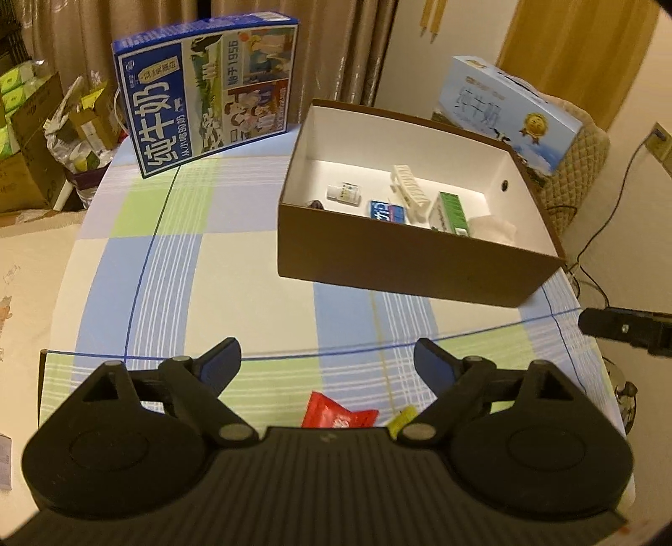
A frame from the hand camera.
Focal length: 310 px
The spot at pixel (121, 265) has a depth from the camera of 347 mm.
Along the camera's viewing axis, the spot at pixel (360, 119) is 445 mm out.
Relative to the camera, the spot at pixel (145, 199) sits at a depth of 417 mm.
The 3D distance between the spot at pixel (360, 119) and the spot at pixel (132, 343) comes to 439 mm.
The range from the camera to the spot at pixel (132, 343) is 295 mm.
